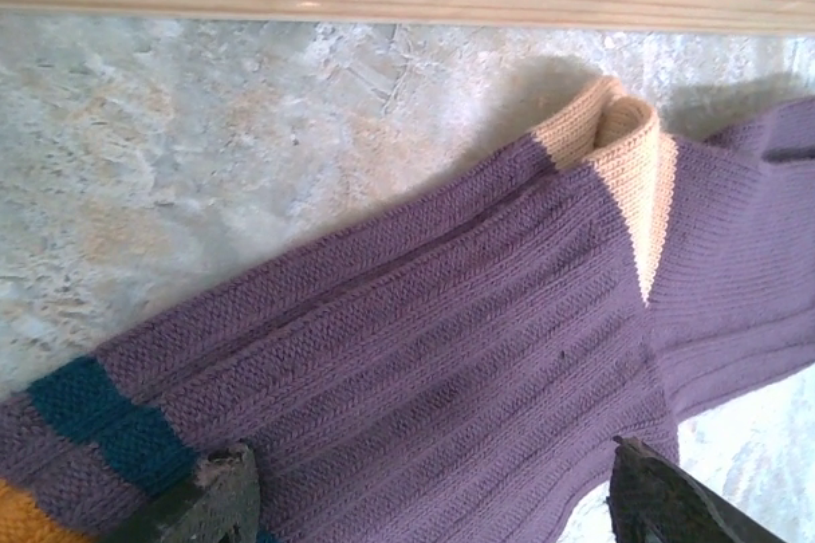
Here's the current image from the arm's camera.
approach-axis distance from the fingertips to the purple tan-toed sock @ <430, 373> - 0.8 inches
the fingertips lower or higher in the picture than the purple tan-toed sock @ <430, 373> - lower
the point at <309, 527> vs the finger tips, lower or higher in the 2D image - lower
